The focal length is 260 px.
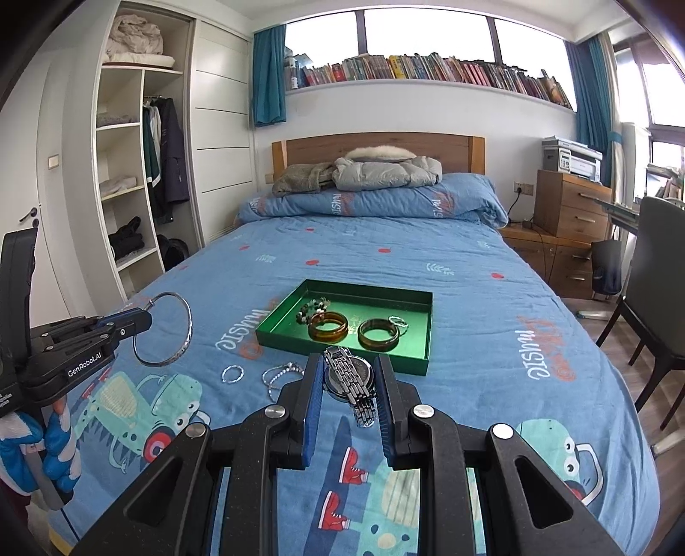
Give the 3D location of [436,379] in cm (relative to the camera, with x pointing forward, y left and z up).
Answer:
(37.5, -13.5, -13.5)

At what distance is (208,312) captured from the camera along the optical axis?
58.0 cm

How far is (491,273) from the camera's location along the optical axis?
0.717 meters

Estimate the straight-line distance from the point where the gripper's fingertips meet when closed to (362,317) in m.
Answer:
0.414

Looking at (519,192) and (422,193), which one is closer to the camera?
(422,193)

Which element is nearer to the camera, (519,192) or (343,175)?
(343,175)

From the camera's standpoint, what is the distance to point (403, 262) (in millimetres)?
801

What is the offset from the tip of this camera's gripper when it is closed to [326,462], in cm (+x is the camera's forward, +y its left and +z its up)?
(13.8, 2.8, -16.7)

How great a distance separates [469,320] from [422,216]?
0.960 metres

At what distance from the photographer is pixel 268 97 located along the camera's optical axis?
1592mm

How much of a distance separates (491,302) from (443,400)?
338 mm

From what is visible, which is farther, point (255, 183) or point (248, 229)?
point (255, 183)

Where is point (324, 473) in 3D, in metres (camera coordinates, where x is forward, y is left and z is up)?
(0.254, 0.029, -0.212)

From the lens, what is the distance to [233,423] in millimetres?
317

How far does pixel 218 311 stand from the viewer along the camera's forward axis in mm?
585

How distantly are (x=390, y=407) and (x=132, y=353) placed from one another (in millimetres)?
636

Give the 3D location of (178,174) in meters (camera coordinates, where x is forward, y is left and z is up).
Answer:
(1.249, 1.045, 0.720)

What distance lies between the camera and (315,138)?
1.720m

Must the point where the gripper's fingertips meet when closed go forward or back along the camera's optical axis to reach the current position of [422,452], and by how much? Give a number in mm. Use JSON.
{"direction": "back", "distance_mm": 68}

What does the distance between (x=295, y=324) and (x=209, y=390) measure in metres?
0.221

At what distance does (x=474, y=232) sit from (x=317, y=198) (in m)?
0.863

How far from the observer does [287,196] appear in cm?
146.5

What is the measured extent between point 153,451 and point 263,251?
0.804 m

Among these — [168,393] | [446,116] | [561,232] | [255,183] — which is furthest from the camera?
[255,183]

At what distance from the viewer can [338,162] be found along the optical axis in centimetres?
141.6

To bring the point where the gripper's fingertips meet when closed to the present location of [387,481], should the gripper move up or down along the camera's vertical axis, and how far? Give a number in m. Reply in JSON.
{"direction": "down", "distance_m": 0.180}

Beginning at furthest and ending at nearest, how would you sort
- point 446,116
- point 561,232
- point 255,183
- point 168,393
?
point 255,183 → point 446,116 → point 561,232 → point 168,393
